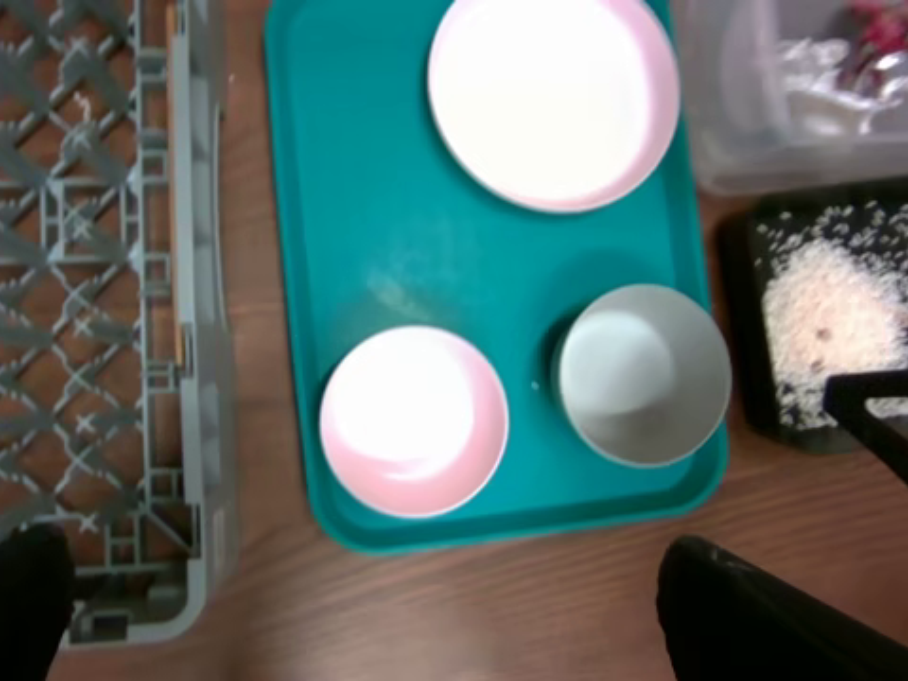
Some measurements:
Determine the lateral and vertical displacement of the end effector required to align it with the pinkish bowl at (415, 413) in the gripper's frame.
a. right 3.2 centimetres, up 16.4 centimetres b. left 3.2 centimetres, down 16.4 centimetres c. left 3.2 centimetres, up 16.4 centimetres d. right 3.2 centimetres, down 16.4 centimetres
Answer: d. right 3.2 centimetres, down 16.4 centimetres
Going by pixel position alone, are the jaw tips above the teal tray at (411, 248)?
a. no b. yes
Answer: a. no
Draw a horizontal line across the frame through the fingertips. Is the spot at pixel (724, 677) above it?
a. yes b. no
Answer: b. no
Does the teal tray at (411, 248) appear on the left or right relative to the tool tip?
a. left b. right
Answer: b. right
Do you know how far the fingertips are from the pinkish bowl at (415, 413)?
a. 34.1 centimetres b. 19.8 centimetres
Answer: a. 34.1 centimetres
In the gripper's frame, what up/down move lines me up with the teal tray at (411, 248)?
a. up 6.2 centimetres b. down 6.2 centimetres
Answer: b. down 6.2 centimetres
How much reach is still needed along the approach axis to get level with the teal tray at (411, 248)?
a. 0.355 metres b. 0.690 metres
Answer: a. 0.355 metres
